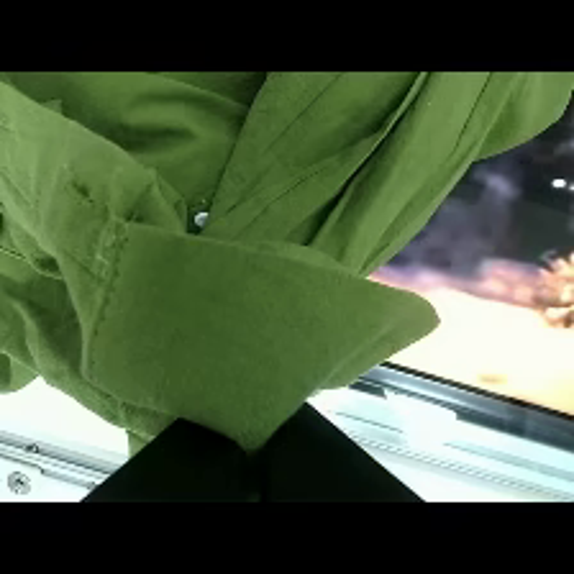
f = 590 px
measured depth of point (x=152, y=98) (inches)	13
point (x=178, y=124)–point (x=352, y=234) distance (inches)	4
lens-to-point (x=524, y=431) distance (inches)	16
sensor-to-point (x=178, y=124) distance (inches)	13
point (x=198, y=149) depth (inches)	13
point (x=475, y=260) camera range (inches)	14
